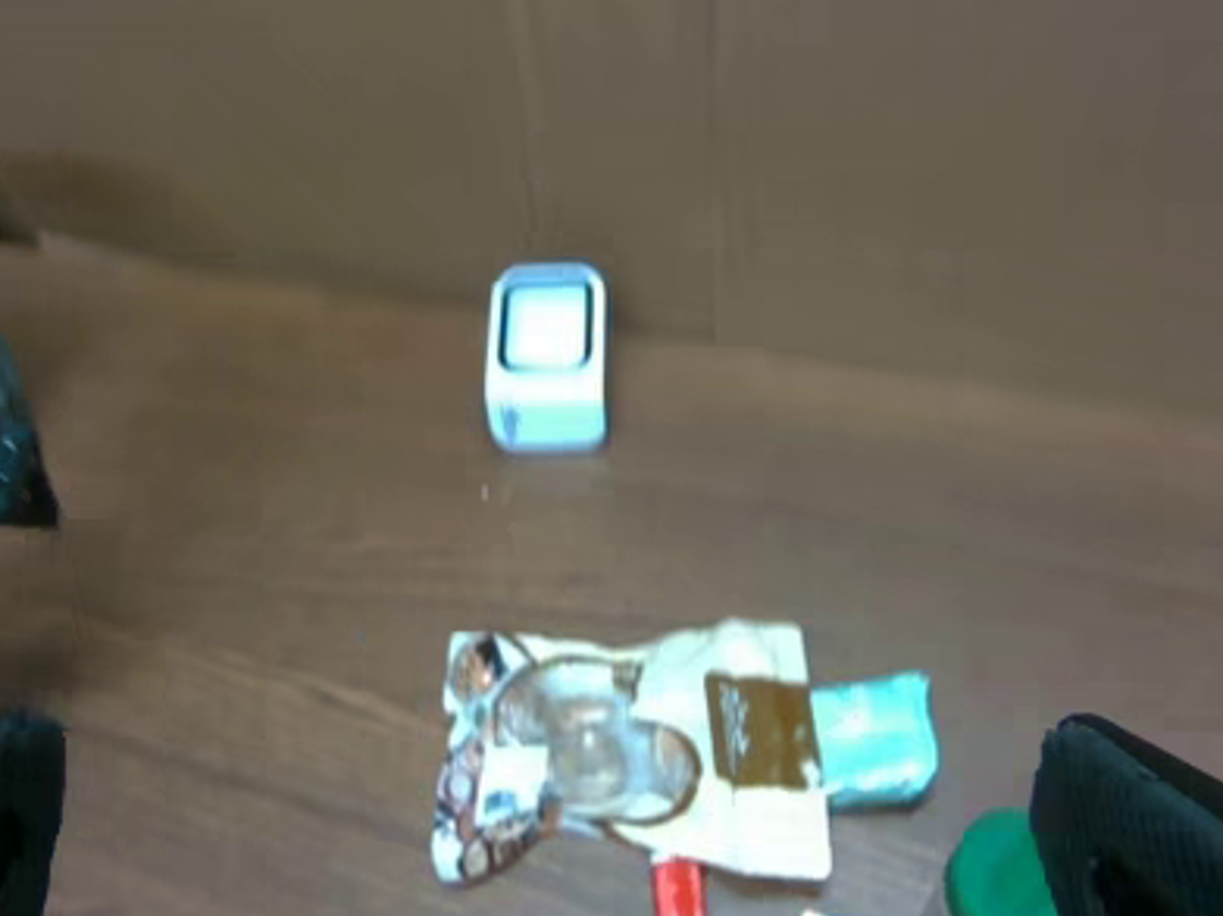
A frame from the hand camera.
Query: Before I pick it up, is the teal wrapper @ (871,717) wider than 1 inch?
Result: yep
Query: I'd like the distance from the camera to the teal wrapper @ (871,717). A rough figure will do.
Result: Maybe 58 centimeters.
